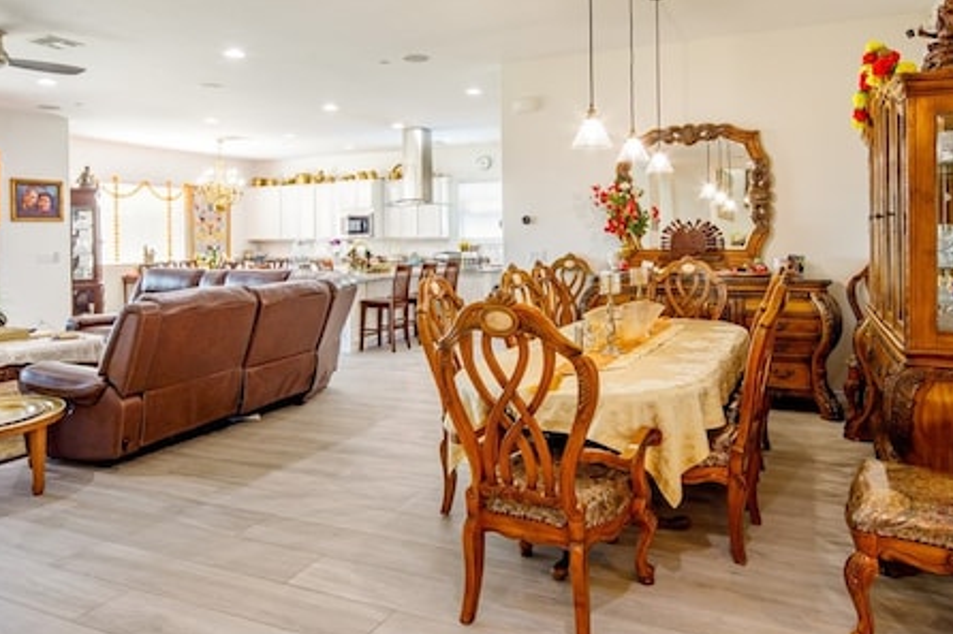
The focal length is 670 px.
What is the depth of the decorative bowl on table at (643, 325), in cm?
325.0
